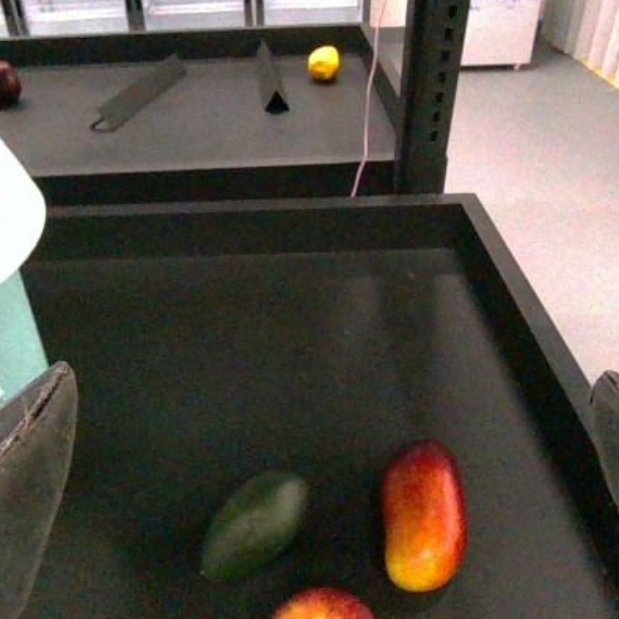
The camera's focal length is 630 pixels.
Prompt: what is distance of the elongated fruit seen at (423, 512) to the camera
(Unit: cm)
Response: Around 46.3 cm.

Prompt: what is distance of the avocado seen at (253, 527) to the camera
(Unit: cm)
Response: Around 46.0 cm.

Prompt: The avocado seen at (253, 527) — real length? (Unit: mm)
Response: Around 99 mm, longest side.

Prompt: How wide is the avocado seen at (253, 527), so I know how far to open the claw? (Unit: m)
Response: Roughly 0.055 m.

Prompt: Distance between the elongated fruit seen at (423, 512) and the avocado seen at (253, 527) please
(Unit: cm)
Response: That's roughly 12.6 cm.

